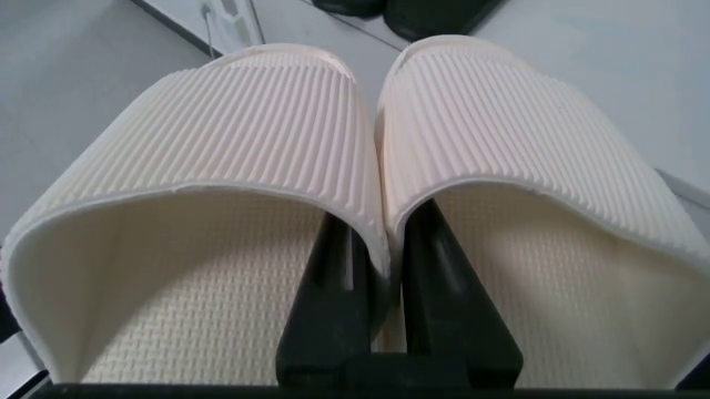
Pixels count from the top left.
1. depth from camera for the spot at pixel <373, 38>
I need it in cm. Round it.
About 34 centimeters.
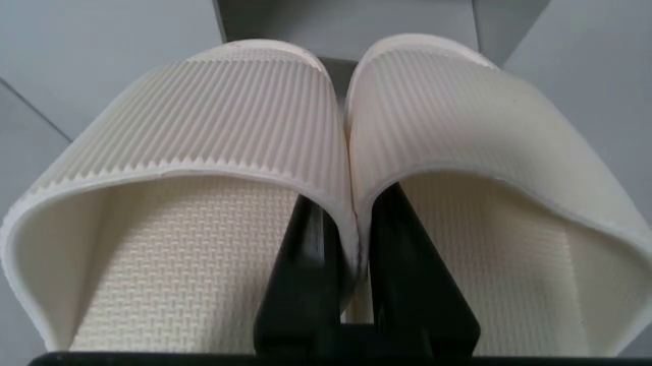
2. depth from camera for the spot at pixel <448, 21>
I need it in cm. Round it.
About 42 centimeters.
